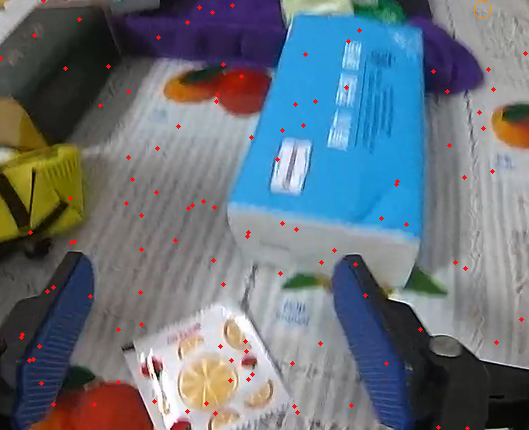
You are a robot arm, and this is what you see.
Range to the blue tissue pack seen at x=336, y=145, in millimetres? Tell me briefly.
About 194 millimetres from the camera.

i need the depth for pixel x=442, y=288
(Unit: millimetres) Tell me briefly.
Approximately 214 millimetres.

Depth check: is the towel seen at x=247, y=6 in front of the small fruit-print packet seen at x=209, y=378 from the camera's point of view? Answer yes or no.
no

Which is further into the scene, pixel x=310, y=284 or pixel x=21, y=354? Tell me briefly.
Pixel x=310, y=284 is more distant.

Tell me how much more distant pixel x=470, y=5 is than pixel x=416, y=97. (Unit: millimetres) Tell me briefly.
It's 142 millimetres deeper.

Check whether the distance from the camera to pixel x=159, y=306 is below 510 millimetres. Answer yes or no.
yes

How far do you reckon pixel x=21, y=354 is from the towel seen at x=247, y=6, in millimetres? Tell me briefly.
Straight line: 361 millimetres.

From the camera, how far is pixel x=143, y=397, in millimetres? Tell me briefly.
Looks like 193 millimetres.

